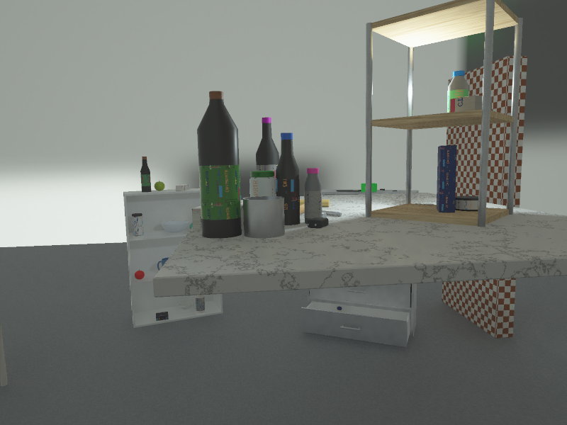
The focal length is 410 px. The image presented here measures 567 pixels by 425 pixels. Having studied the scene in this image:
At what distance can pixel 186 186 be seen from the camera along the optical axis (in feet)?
9.153

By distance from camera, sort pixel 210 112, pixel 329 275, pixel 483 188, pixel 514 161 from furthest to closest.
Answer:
pixel 514 161, pixel 483 188, pixel 210 112, pixel 329 275

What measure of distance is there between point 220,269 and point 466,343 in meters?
2.142

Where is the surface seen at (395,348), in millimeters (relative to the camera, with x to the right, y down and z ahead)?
(626, 760, 2259)

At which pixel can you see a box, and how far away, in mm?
(446, 178), 1068 mm

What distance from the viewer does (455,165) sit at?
1.058m

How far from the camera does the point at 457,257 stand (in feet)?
2.155

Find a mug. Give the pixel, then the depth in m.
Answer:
(264,217), 0.852 m

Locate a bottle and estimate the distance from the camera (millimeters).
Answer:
(312, 195), 1021 millimeters

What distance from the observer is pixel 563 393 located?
180.1 cm

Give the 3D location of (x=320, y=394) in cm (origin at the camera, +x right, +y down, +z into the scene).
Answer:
(16.5, 82.4, 183.7)

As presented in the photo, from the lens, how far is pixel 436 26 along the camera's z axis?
1068 mm

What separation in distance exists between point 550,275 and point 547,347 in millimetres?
2007

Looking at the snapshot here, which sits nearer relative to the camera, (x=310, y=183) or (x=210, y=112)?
(x=210, y=112)

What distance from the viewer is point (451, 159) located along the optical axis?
3.475ft

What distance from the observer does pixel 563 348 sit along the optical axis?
2.216m

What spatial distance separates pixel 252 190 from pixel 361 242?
0.344 m

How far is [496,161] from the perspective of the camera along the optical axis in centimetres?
228.9

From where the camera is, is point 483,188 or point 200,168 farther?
point 483,188

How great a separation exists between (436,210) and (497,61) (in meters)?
1.576
